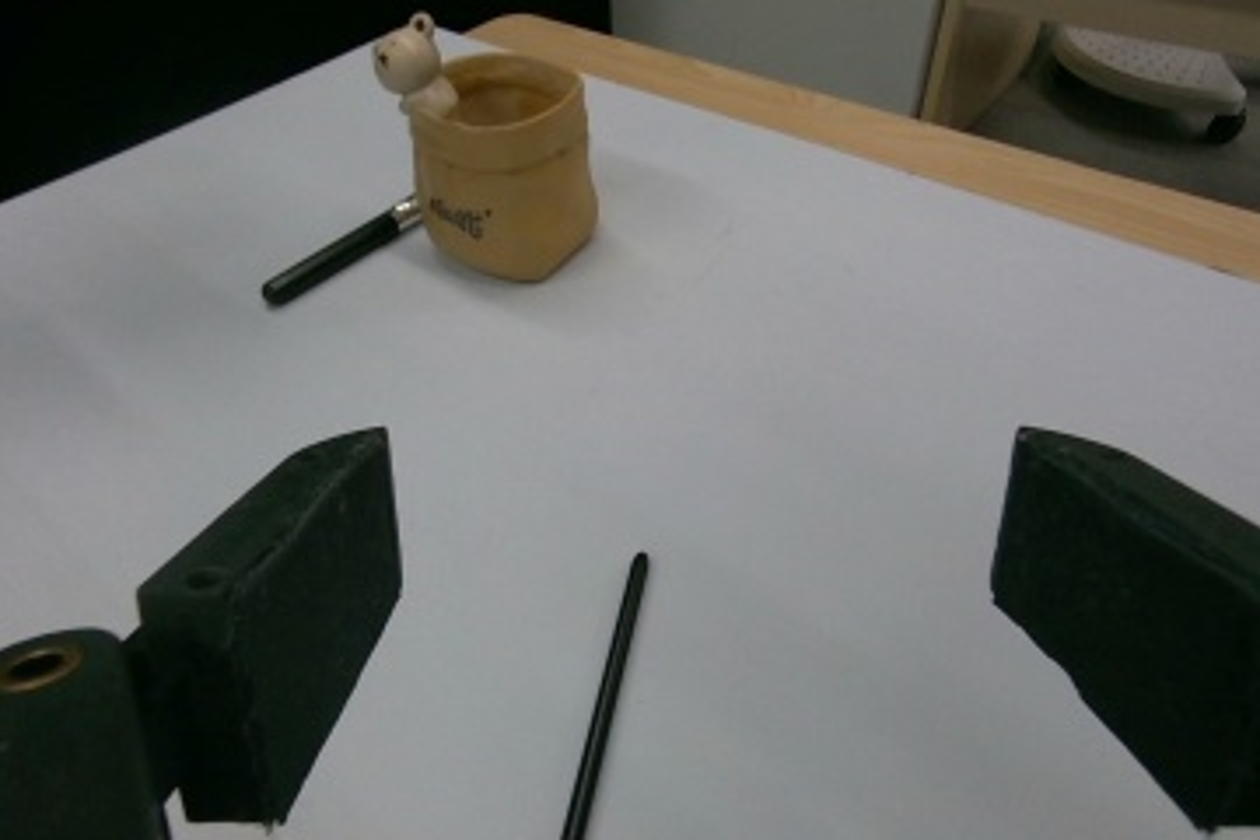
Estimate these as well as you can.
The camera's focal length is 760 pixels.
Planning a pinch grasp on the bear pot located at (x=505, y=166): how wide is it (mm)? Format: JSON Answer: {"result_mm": 77}
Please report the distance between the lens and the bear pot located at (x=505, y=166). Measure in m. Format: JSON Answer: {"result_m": 0.308}
